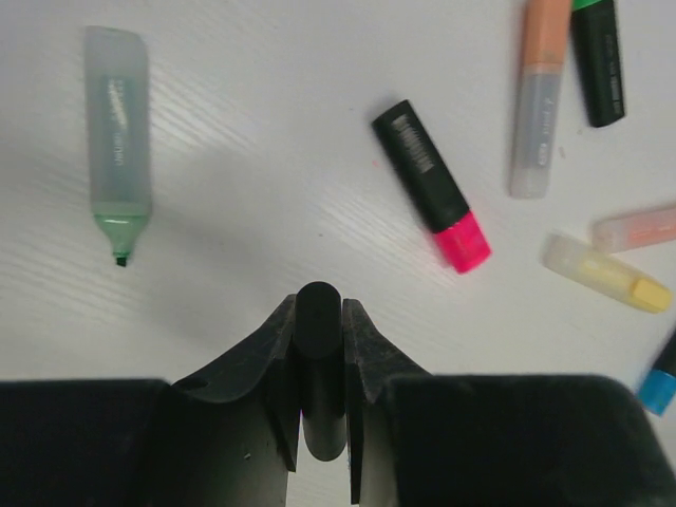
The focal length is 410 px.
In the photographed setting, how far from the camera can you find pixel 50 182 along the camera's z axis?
0.604ft

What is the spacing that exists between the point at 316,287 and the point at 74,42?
0.523ft

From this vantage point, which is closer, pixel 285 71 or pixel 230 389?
pixel 230 389

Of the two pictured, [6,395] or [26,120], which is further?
[26,120]

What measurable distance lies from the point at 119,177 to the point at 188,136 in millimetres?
37

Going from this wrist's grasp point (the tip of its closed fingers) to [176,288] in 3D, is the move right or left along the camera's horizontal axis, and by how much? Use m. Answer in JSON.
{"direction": "left", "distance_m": 0.078}

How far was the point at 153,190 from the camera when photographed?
0.650 ft

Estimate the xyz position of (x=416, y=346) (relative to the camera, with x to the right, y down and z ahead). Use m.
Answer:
(0.048, 0.056, 0.263)

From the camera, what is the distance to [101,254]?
0.645ft

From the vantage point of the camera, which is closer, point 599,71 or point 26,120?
point 26,120

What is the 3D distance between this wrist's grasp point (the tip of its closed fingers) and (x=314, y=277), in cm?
8.4

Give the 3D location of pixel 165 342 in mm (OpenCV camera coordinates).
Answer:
(-91, 43, 214)

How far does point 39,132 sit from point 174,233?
0.070 metres

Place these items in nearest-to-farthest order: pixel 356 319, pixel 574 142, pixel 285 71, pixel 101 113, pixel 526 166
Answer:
pixel 356 319, pixel 101 113, pixel 285 71, pixel 526 166, pixel 574 142

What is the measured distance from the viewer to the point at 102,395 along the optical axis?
0.033 m

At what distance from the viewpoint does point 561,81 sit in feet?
0.844

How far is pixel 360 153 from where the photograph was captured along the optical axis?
226 millimetres

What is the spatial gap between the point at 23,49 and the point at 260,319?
160mm

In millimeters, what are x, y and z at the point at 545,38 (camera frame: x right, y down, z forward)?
(115, -124, 230)

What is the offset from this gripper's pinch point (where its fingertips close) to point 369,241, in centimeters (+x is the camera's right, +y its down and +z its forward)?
(2.2, -2.7, 8.9)

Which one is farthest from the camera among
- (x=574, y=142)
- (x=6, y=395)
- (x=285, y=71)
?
(x=574, y=142)

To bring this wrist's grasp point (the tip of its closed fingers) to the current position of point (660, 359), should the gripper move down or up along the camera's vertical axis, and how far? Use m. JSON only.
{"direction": "down", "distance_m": 0.066}

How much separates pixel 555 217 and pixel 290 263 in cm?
18.1

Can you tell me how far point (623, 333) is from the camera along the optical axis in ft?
1.050

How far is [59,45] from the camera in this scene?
175 millimetres

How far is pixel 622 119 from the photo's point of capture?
0.278m

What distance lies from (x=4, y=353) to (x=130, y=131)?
0.120m
